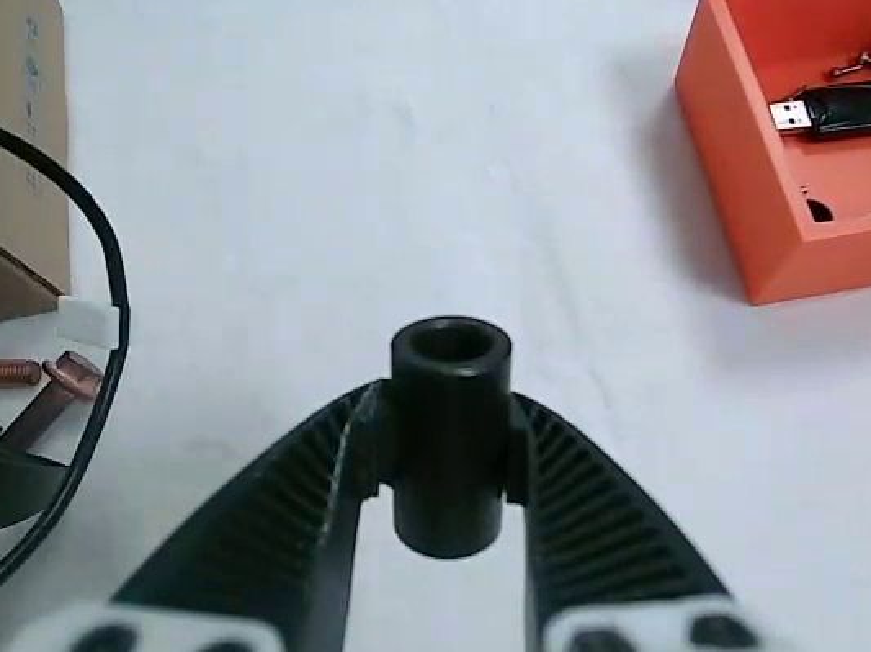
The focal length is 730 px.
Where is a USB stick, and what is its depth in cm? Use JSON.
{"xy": [850, 105], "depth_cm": 27.0}
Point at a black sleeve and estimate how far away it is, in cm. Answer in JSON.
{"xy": [450, 450], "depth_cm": 12.7}
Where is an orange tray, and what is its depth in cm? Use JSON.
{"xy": [850, 138], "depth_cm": 27.5}
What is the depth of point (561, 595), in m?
0.086
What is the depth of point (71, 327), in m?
0.263
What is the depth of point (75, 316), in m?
0.265
